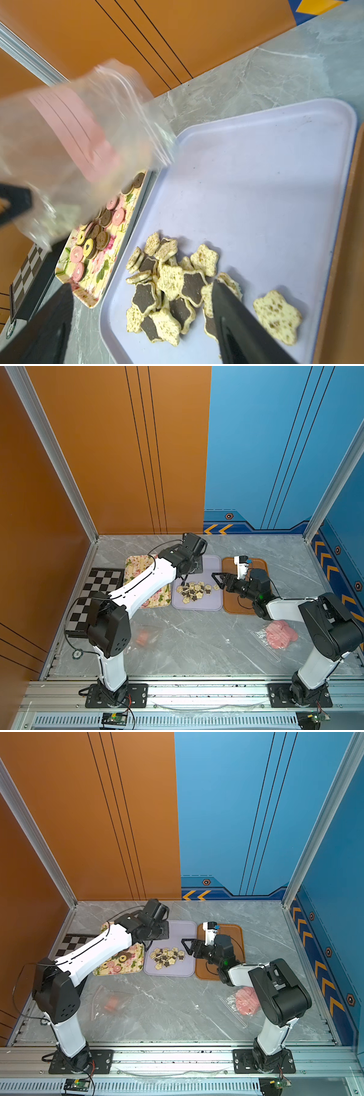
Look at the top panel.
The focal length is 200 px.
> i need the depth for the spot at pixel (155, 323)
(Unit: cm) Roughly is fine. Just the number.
20
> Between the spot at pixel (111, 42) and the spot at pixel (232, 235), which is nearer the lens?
spot at pixel (232, 235)
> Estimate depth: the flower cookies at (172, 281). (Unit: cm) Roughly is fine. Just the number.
21
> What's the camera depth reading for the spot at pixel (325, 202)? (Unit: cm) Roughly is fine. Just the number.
19
